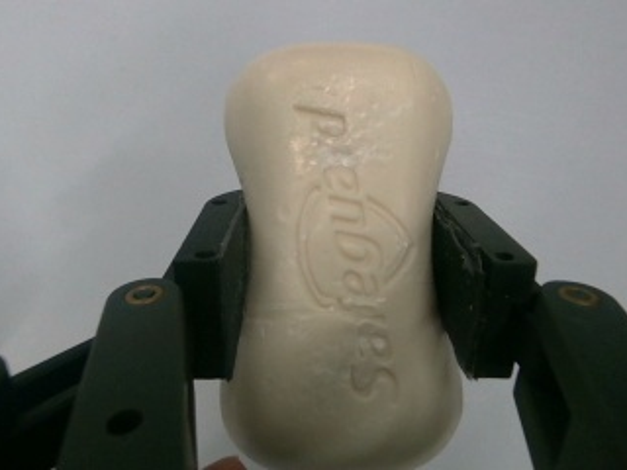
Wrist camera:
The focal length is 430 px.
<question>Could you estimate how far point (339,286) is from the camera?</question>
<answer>7.5 cm.</answer>
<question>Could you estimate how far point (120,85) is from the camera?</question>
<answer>19.0 cm.</answer>
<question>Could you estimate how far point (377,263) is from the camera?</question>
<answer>7.5 cm.</answer>
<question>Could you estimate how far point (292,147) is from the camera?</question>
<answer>7.5 cm.</answer>
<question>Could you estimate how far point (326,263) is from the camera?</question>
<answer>7.5 cm.</answer>
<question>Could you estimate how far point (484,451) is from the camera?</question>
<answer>16.4 cm.</answer>
